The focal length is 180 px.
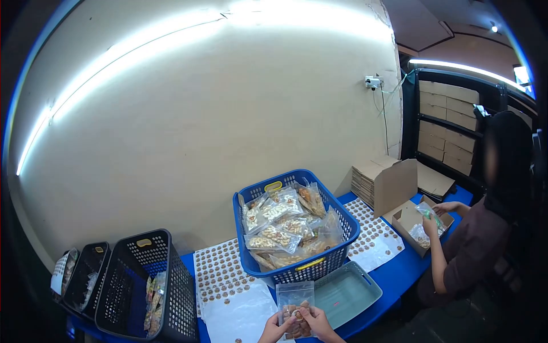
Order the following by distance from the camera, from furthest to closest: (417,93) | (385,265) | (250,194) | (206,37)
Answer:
(417,93) → (250,194) → (385,265) → (206,37)

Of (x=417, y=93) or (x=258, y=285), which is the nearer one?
(x=258, y=285)

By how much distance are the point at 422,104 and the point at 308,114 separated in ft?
3.973

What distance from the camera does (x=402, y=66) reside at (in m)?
0.938

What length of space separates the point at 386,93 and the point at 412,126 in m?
0.545

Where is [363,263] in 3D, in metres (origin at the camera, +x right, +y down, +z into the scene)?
(0.421, 0.434, 0.692)

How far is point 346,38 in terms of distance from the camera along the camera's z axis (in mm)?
759

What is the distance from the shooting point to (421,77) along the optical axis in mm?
969

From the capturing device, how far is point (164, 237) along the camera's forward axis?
686mm

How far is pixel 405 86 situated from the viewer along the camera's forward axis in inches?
40.33

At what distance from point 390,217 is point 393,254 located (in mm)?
268

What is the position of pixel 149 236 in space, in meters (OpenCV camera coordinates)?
(-0.629, 0.307, 0.654)

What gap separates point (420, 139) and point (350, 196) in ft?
3.342

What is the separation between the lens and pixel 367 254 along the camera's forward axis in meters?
0.743

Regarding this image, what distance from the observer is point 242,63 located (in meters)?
0.678

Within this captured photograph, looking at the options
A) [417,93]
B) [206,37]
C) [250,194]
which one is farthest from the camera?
[417,93]

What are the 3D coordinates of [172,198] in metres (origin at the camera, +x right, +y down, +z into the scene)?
(-0.595, 0.137, 0.865)

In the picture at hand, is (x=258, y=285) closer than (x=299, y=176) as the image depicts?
Yes

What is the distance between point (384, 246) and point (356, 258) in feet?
0.617

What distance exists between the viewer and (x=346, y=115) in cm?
96.9

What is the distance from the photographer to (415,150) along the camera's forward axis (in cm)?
137.5

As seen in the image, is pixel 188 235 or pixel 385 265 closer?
pixel 385 265

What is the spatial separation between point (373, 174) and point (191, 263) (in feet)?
4.187
